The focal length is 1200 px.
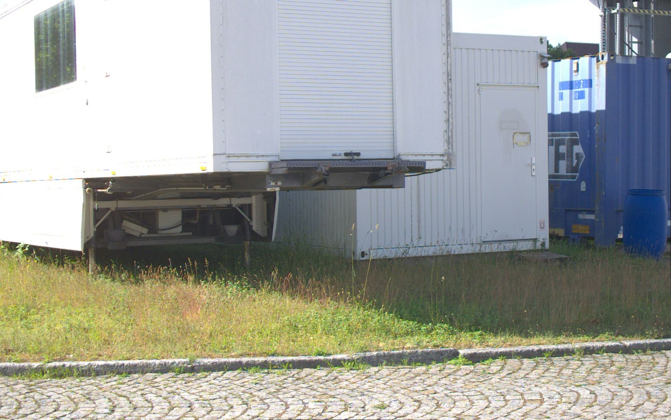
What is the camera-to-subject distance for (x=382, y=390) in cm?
830

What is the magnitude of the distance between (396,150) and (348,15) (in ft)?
4.27

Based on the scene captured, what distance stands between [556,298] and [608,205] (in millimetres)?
5108

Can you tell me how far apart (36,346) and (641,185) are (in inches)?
392

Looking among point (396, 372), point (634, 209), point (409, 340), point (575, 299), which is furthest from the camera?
point (634, 209)

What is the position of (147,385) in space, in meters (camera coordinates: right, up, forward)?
(-1.34, -1.28, 8.63)

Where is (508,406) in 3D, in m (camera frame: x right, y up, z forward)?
(1.13, -1.29, 7.75)

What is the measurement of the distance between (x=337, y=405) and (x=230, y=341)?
197cm

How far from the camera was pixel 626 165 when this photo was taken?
654 inches

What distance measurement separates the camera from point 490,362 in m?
9.26

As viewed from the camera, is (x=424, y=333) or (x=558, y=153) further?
(x=558, y=153)

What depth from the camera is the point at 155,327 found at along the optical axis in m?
9.94

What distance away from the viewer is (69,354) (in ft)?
31.0

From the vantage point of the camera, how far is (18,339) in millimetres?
9850

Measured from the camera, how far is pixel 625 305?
1113 centimetres

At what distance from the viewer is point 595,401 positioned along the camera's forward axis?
25.6 feet

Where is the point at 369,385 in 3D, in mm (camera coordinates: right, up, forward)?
(254, -1259, 8471)

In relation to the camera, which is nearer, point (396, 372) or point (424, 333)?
point (396, 372)

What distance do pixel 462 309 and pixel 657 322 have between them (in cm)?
172

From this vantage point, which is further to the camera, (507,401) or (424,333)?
(424,333)

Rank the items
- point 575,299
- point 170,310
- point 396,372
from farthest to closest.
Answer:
point 575,299, point 170,310, point 396,372

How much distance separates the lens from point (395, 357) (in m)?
9.18

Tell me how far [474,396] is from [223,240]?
717 centimetres
